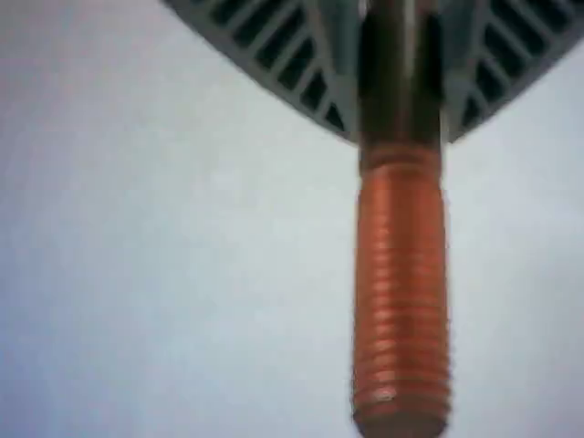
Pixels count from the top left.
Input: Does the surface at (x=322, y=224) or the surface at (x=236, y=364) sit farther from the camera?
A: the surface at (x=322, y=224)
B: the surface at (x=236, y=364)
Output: B
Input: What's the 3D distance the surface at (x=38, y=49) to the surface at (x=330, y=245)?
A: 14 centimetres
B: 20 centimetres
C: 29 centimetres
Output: A
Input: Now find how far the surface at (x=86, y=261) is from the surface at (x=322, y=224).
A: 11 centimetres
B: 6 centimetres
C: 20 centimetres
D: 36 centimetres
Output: A
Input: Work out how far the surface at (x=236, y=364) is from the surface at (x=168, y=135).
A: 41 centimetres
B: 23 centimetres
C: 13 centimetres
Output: C
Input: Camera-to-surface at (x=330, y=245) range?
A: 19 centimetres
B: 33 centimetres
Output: A
